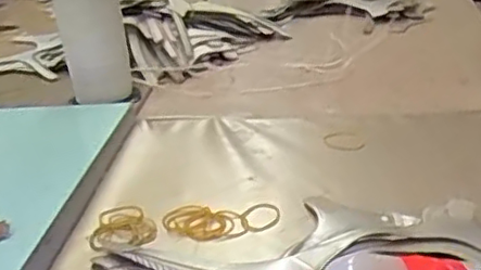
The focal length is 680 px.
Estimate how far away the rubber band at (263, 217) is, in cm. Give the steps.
Edges: (240, 217), (280, 217)
Real size ~ 3.8 cm
Size in pixels = 280 - 240 = 40 px
Depth = focal length * real size / size in pixels = 680 * 3.8 / 40 = 64.6 cm
